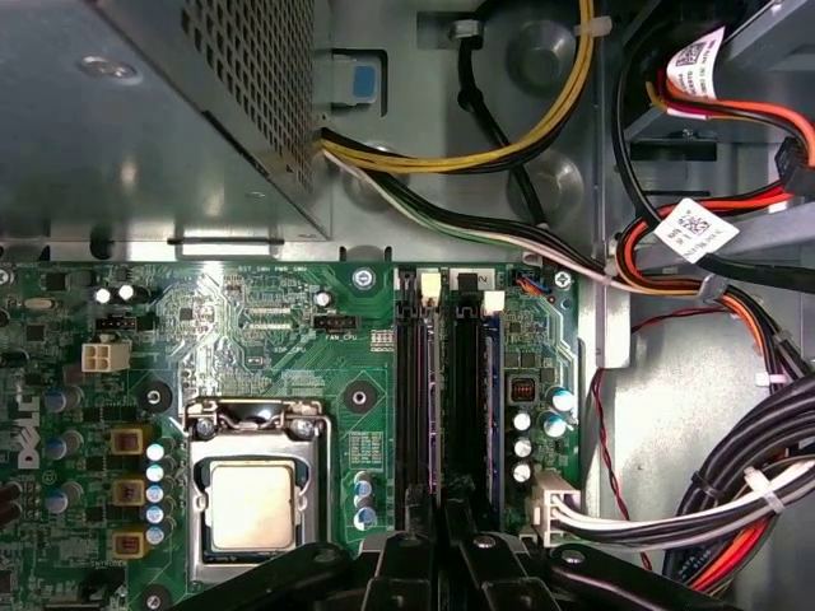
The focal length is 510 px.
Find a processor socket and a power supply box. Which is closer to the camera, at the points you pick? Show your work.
Processor socket: at (256, 498), depth ≈ 17.7 cm
Power supply box: at (154, 115), depth ≈ 6.9 cm
Depths: 6.9 < 17.7
Closer to the camera: power supply box
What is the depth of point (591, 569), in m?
0.089
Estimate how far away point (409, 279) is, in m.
0.178
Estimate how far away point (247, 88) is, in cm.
8.8
